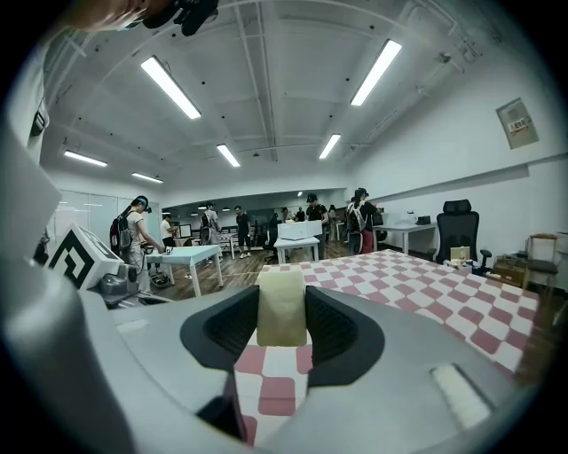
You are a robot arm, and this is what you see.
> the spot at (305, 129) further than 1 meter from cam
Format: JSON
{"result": true}
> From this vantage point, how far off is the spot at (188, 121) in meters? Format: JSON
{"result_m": 2.26}
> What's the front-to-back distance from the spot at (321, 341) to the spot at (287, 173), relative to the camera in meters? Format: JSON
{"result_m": 4.63}
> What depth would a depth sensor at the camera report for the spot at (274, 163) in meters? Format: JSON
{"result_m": 4.65}
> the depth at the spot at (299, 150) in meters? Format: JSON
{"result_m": 4.32}
